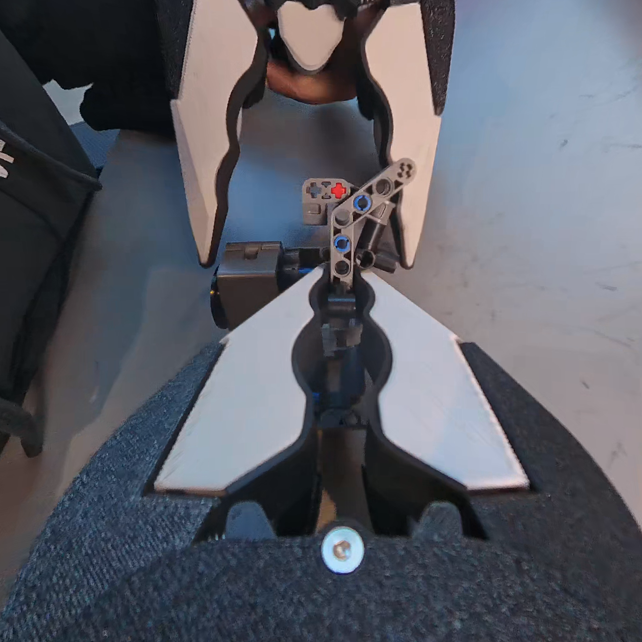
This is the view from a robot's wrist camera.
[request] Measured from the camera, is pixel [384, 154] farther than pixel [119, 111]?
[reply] No.
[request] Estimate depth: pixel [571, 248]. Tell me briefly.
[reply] 165 mm from the camera.
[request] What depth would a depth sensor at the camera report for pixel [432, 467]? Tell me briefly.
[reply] Somewhere near 66 mm.
